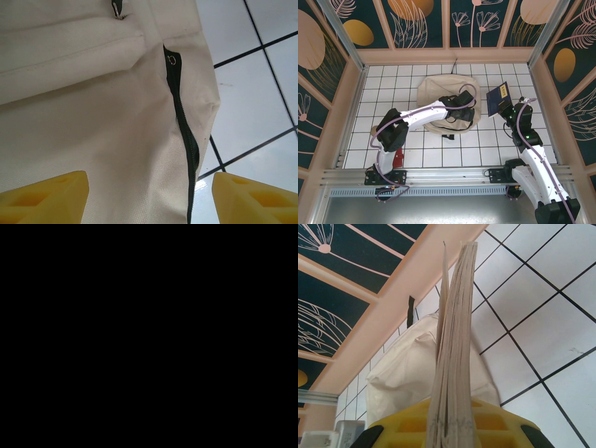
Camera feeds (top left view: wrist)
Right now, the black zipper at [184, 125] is 85 mm from the gripper tips.
